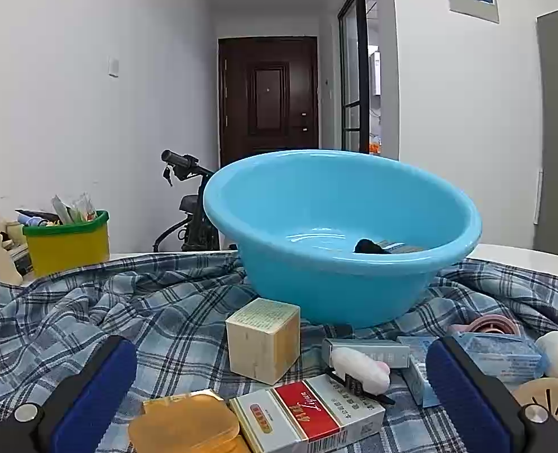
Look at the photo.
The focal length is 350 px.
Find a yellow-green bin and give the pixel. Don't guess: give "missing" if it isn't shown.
[67, 243]
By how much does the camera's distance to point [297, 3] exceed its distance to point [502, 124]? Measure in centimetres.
176.6 centimeters
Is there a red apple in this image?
no
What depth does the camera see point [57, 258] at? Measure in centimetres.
44.0 centimeters
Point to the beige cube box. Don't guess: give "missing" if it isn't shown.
[264, 339]
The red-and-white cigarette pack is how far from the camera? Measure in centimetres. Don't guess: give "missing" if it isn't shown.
19.1 centimeters
